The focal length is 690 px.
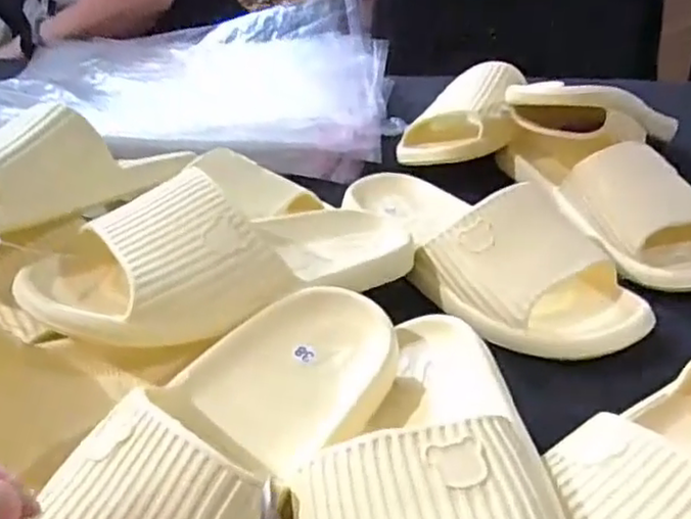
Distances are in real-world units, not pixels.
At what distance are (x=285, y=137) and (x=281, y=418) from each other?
1.167ft

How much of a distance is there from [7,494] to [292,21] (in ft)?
2.550

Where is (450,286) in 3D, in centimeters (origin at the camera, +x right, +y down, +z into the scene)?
(7.2, 1.9, 47.7)

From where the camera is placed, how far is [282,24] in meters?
0.883

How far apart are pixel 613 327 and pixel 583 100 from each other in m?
0.236

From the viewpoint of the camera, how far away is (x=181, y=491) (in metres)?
0.266

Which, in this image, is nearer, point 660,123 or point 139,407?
point 139,407

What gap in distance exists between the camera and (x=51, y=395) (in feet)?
1.225

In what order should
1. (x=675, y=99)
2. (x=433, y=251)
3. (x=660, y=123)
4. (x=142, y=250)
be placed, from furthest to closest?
(x=675, y=99), (x=660, y=123), (x=433, y=251), (x=142, y=250)

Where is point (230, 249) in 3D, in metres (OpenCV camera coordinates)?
(-0.064, -0.005, 0.386)

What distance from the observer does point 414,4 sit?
124.1cm

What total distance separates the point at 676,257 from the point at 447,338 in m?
0.229

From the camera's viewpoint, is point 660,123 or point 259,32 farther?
point 259,32

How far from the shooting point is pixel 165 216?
400 mm

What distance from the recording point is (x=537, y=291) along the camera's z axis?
44.3 cm

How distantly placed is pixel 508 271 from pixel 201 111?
1.644 feet

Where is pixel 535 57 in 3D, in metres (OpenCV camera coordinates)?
(0.340, -0.362, 1.244)

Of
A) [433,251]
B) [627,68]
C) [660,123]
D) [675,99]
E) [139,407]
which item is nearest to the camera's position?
[139,407]

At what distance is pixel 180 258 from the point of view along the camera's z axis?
0.376 meters

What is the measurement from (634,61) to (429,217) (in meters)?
0.789

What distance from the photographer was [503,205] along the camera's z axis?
0.479 metres

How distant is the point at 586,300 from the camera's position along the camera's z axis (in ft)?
1.559

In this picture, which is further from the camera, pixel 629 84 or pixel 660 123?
pixel 629 84
